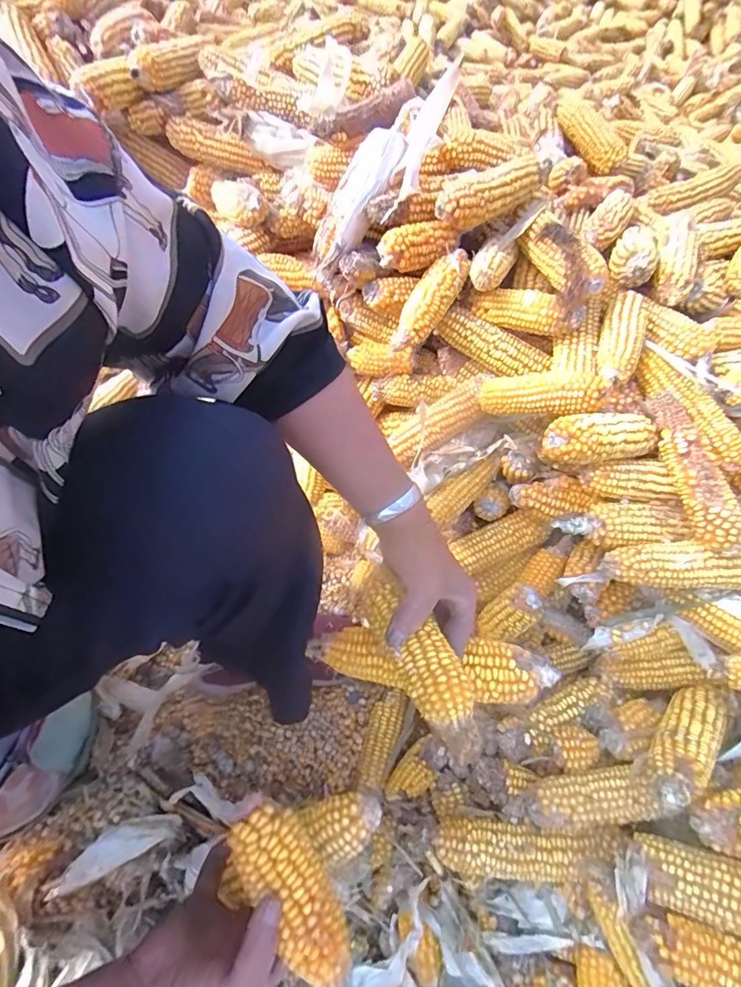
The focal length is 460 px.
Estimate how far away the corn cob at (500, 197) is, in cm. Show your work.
Edges: (435, 217), (552, 163)
True size ≈ 14.7 cm
Size in pixels = √((552 - 435)² + (217 - 163)²) = 129 px
Depth = focal length × true size / size in pixels = 460 × 14.7 / 129 = 52.4 cm
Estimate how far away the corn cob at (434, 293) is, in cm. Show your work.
Edges: (463, 249), (394, 350)
True size ≈ 14.1 cm
Size in pixels = √((463 - 394)² + (350 - 249)²) = 122 px
Depth = focal length × true size / size in pixels = 460 × 14.1 / 122 = 53.2 cm
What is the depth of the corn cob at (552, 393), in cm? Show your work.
Edges: (477, 393), (610, 393)
True size ≈ 14.3 cm
Size in pixels = 610 - 477 = 133 px
Depth = focal length × true size / size in pixels = 460 × 14.3 / 133 = 49.5 cm
